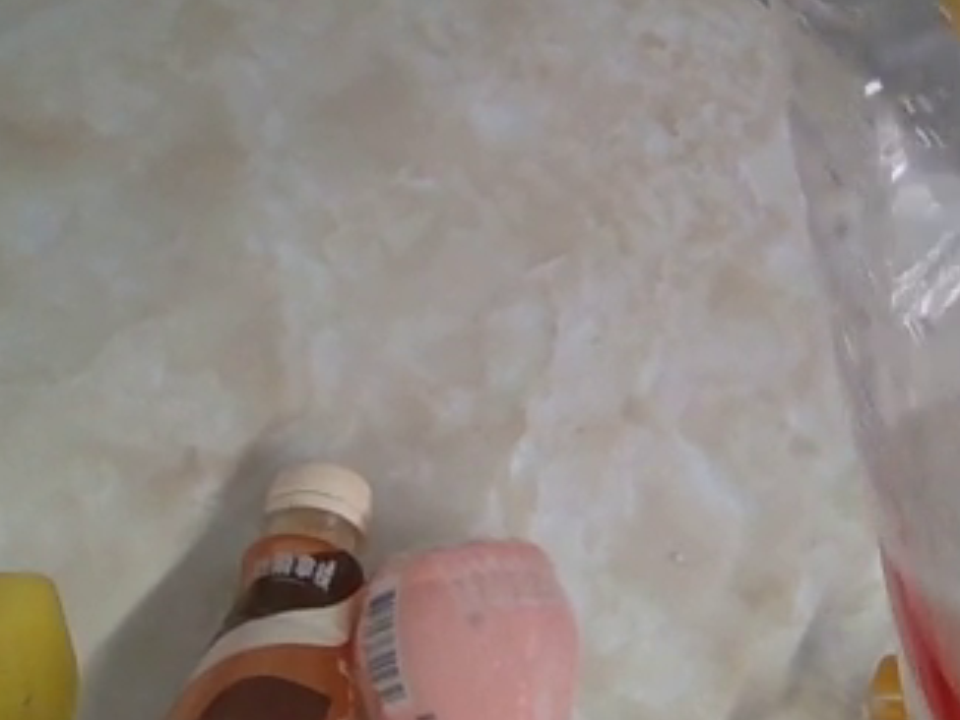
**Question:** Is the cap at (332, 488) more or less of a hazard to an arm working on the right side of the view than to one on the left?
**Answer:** Less

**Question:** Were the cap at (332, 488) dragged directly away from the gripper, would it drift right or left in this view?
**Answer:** Left

